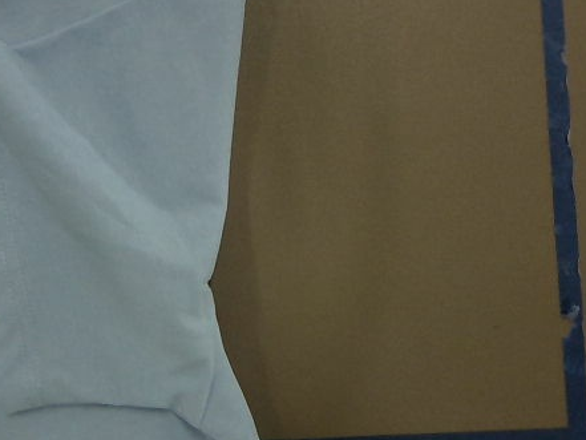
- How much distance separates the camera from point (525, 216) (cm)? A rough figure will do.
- 29 cm.
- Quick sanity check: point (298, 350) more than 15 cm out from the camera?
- Yes.
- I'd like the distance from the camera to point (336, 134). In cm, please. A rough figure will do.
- 29 cm.
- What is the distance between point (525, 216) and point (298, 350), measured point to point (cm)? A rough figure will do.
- 12 cm.
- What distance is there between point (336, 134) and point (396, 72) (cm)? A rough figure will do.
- 4 cm.
